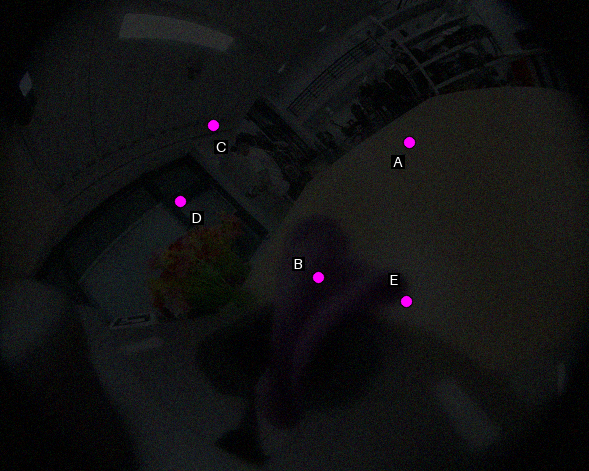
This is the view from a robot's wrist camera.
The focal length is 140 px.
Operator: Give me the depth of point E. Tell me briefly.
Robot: Looks like 11 centimeters.
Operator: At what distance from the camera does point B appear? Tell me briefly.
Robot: Close to 8 centimeters.
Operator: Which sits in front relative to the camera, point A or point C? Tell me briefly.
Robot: Point A is closest.
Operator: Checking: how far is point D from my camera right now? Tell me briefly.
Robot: Depth: 197 centimeters.
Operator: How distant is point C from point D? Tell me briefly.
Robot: About 200 centimeters.
